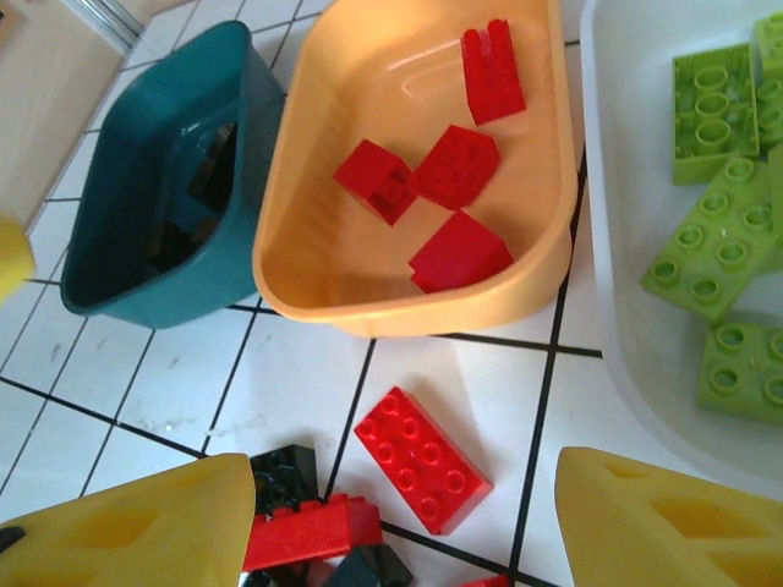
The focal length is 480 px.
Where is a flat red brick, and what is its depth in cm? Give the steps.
Location: (422, 459)
Endpoints: (371, 410), (468, 515)
Span in pixels = sqrt((468 - 371)^2 + (515 - 410)^2) = 143 px
Real span ≈ 6.5 cm
Depth = focal length * real span / span in pixels = 480 * 6.5 / 143 = 21.8 cm
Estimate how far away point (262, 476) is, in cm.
25.0
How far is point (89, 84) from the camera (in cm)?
66.9
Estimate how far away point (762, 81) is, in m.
0.221
